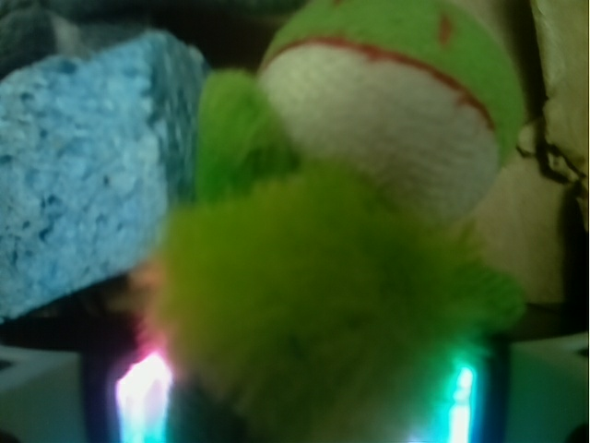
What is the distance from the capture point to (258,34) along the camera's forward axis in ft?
0.207

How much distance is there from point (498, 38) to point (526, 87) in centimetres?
1.2

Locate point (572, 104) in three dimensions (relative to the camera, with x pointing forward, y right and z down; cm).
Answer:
(5.7, 6.2, -2.6)

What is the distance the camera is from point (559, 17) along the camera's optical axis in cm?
5.3

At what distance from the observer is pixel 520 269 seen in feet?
0.202

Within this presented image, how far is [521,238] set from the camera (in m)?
0.061

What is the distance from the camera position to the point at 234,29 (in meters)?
0.063

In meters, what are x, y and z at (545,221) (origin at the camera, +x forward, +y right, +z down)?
(0.061, 0.057, -0.001)

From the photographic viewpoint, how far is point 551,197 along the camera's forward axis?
6.1cm

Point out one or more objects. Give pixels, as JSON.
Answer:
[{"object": "green animal", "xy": [342, 276]}, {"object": "blue sponge", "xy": [84, 175]}]

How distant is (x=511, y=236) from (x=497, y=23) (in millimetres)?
46

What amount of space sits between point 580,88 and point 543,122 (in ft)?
0.049

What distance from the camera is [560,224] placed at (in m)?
0.061

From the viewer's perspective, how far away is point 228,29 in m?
0.063

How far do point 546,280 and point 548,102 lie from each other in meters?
0.037
